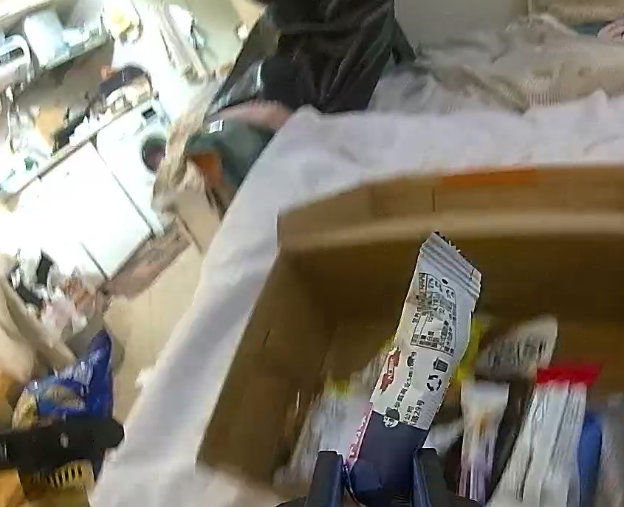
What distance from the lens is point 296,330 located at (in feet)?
1.211

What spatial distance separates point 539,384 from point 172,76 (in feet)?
10.697

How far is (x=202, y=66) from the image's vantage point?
3.089 meters

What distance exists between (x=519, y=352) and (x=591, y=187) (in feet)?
0.679

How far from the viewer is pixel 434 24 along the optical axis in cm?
141.6

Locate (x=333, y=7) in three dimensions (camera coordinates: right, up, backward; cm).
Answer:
(2.7, 54.7, -89.8)

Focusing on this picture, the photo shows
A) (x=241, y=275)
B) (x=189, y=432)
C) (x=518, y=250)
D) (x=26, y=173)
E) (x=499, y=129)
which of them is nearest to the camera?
(x=518, y=250)

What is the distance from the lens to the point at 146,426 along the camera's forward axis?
46.3 cm

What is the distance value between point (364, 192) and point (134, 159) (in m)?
2.645

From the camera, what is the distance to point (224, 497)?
1.124 ft

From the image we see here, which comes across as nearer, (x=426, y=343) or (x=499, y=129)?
(x=426, y=343)

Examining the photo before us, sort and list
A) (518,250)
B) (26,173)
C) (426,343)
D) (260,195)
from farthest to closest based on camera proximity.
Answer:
1. (26,173)
2. (260,195)
3. (518,250)
4. (426,343)

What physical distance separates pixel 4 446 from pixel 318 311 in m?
0.283

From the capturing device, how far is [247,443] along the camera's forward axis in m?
0.304

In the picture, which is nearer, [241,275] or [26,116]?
[241,275]

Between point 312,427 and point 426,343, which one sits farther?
point 312,427

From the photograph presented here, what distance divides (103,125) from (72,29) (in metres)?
0.885

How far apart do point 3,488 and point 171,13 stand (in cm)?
303.2

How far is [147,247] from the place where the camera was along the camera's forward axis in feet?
9.190

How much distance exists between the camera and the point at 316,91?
800 millimetres

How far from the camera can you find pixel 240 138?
660mm

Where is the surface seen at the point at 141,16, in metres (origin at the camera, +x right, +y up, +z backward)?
(-1.219, 1.700, -2.727)

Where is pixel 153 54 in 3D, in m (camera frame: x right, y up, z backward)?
(-1.133, 1.431, -2.865)
